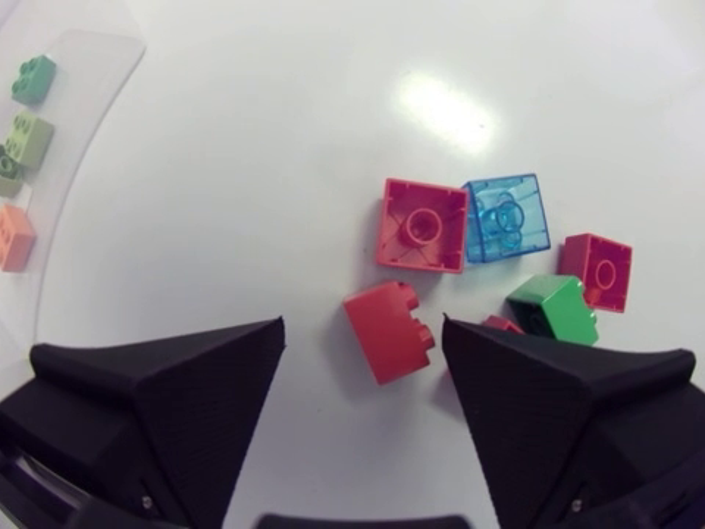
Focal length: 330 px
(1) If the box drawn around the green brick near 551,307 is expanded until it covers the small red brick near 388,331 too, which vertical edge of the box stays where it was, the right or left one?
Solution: Right.
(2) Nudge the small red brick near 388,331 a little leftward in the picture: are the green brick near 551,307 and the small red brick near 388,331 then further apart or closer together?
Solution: Further apart.
